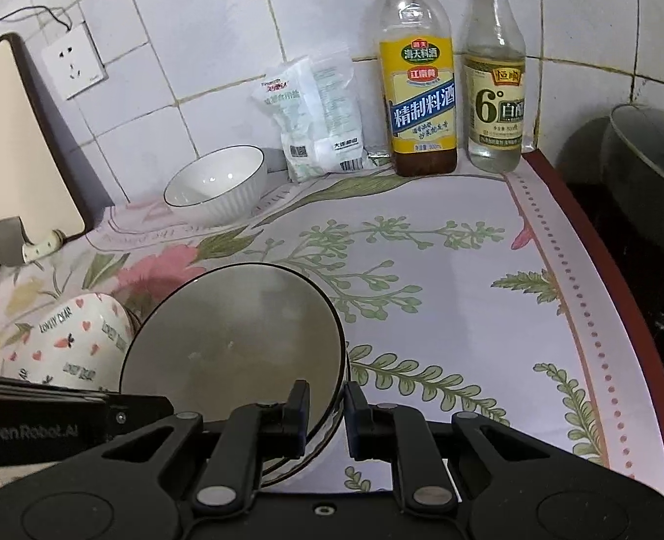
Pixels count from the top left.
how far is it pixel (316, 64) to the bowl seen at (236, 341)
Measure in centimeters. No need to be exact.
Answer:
31
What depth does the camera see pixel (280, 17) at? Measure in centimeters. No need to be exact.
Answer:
33
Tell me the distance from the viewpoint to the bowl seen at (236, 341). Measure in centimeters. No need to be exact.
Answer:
19
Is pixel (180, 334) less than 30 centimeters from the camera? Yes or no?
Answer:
yes
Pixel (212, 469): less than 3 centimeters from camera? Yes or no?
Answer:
no
